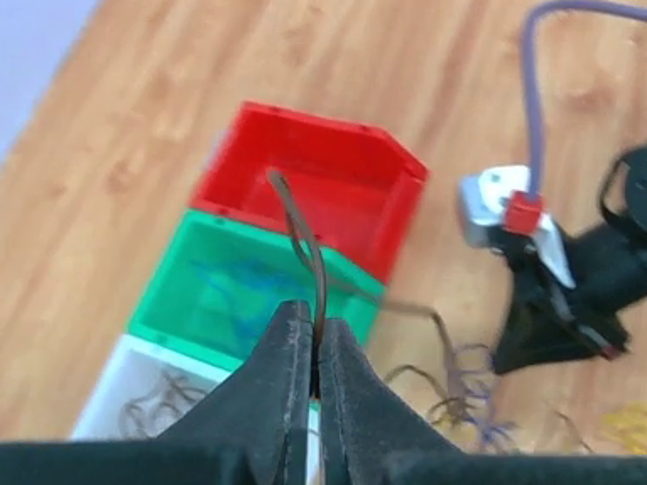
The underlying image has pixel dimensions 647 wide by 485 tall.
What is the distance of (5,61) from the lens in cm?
77.7

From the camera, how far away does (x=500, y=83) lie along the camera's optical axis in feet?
2.410

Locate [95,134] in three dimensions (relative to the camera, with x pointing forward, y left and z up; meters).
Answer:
(0.800, 0.252, 0.119)

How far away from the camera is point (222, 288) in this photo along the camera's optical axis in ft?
2.248

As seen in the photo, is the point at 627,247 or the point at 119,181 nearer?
the point at 627,247

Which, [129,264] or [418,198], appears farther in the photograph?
[129,264]

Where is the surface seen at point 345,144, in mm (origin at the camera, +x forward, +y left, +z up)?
(665, -20, 89)

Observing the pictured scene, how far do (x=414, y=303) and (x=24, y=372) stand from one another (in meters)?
0.372

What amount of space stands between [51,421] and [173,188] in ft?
0.830

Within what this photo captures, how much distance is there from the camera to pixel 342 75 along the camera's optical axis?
77.6 centimetres

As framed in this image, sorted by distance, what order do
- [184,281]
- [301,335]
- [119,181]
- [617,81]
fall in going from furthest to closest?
[119,181]
[617,81]
[184,281]
[301,335]

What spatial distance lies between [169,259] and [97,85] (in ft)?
1.031

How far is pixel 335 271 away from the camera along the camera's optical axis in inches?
23.75

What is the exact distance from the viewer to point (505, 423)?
1.935 ft

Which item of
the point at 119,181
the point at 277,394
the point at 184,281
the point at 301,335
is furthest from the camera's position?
the point at 119,181

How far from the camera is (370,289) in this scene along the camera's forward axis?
0.619 metres

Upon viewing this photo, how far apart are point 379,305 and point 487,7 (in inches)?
14.44

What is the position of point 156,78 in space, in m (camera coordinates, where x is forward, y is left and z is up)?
(0.820, 0.189, 0.185)

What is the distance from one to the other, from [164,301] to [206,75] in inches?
11.75

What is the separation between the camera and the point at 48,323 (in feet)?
2.316

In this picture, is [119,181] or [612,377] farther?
[119,181]

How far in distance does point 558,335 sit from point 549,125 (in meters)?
0.284

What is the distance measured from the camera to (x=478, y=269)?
65.2 centimetres
